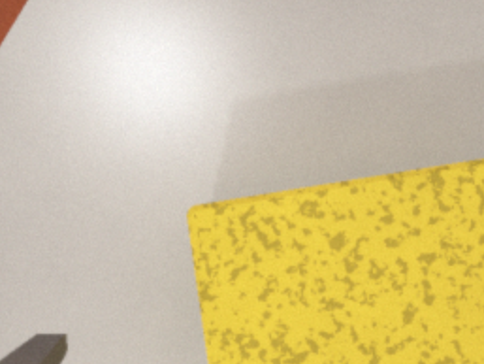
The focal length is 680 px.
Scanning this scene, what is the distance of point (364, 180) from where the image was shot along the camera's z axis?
19.9 cm

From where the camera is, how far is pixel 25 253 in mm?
247

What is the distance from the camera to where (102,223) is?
245 mm

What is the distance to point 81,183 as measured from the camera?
247 mm

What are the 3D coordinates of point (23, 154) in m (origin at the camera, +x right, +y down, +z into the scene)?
(-0.078, -0.010, 0.251)

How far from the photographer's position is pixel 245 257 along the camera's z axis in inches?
7.89

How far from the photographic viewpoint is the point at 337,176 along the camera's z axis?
23.5 cm

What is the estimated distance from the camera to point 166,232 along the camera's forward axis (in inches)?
9.49

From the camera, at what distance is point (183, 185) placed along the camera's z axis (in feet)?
0.79

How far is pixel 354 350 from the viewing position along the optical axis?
0.635ft
